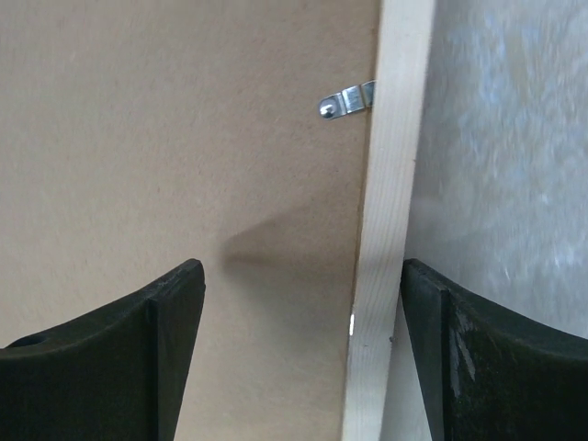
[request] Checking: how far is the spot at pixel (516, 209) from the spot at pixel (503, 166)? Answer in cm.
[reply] Just about 1.6 cm.
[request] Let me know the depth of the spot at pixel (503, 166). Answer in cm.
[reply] 13.3 cm, roughly.
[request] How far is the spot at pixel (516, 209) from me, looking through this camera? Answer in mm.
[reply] It's about 134 mm away.
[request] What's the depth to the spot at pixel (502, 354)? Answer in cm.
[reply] I'd say 7.2 cm.
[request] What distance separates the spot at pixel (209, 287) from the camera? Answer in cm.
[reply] 16.8 cm.
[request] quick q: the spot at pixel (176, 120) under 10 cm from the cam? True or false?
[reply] False.
